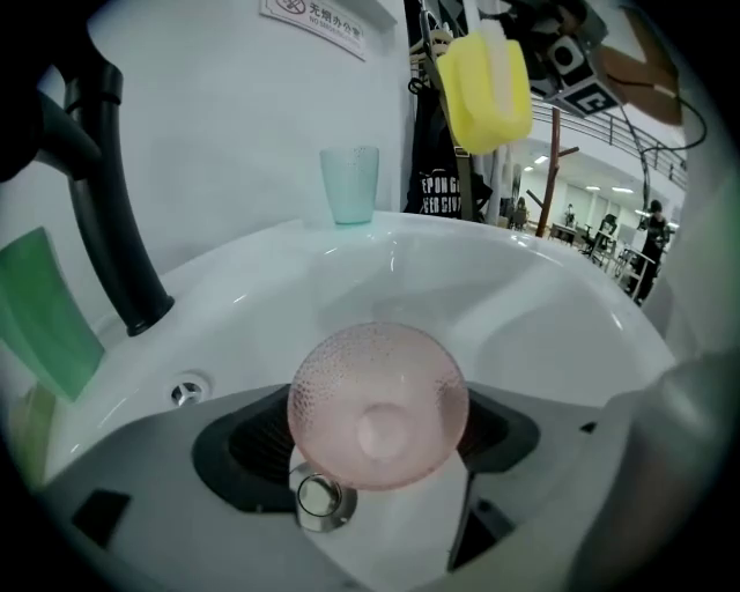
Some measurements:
Question: As seen in the photo, which lies farther from the camera: the spot at pixel (272, 391) or the pale teal tumbler at (349, 184)?
Answer: Of the pair the spot at pixel (272, 391) and the pale teal tumbler at (349, 184), the one farther out is the pale teal tumbler at (349, 184).

Question: depth check: the spot at pixel (438, 172) vs the spot at pixel (290, 163), which is farther
Answer: Between the spot at pixel (438, 172) and the spot at pixel (290, 163), the one lying at greater depth is the spot at pixel (438, 172).

Question: does the spot at pixel (397, 138) sit closer to the lens than the spot at pixel (369, 186) does
Answer: no

Question: the spot at pixel (371, 235) further than 3 in from cam
Answer: yes

